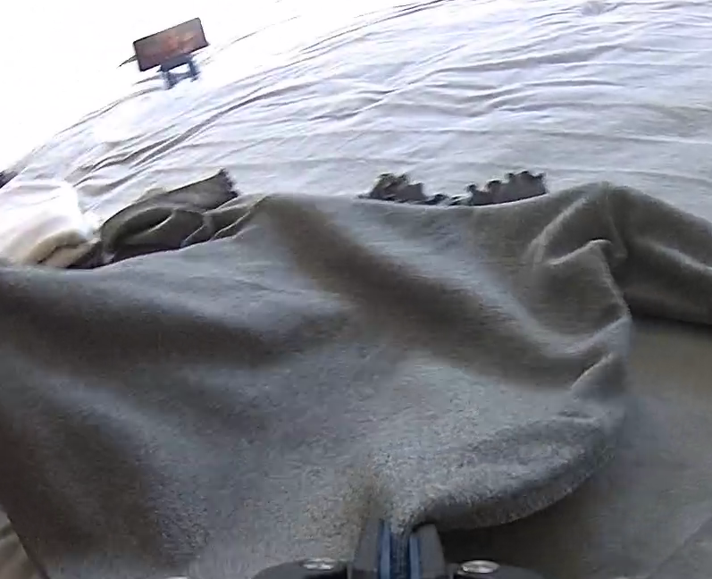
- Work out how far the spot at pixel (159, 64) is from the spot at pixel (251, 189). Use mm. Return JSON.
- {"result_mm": 808}
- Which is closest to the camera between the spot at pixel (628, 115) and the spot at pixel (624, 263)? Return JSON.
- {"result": "spot at pixel (624, 263)"}
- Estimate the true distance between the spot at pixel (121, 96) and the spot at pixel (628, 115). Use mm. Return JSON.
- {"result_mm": 1104}
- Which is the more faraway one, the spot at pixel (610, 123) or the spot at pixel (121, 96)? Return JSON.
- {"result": "spot at pixel (121, 96)"}
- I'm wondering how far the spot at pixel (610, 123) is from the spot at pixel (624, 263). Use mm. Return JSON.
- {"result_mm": 242}
